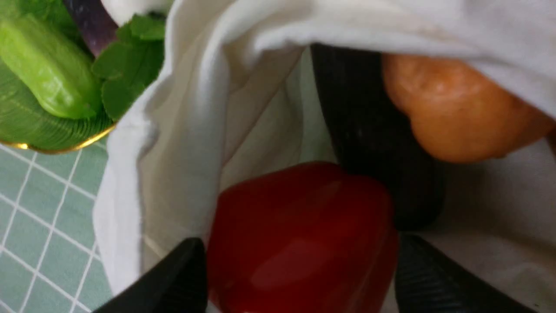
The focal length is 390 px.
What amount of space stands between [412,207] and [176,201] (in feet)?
0.324

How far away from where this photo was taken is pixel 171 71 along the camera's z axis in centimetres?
11.6

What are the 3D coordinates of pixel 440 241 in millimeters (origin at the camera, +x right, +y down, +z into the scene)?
(75, 38, 194)

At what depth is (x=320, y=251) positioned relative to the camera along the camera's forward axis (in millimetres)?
125

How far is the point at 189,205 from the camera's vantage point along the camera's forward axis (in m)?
0.121

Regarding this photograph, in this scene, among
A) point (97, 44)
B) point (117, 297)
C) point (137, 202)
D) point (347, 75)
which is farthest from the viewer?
point (97, 44)

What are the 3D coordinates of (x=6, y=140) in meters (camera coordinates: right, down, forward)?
(-0.217, -0.018, 0.307)

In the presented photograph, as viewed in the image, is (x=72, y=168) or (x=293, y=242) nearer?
(x=293, y=242)

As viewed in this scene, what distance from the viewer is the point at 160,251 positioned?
0.117m

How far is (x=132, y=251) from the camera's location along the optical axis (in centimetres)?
11.3

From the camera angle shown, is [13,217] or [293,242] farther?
[13,217]

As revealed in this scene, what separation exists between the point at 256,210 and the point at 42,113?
27.9 cm

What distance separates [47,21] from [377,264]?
1.071 feet

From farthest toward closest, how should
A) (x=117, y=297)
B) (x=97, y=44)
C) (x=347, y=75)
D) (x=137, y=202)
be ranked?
(x=97, y=44) > (x=347, y=75) > (x=137, y=202) > (x=117, y=297)

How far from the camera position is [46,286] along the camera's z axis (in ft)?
1.105

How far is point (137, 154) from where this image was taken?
0.110 m

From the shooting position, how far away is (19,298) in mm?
347

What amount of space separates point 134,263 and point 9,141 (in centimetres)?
26.2

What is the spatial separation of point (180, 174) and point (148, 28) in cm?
14.2

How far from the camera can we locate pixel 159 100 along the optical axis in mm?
115

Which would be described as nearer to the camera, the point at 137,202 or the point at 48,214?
the point at 137,202

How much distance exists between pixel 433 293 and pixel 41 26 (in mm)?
347

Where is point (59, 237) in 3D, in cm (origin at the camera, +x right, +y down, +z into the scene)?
(-19.4, 6.3, 33.9)
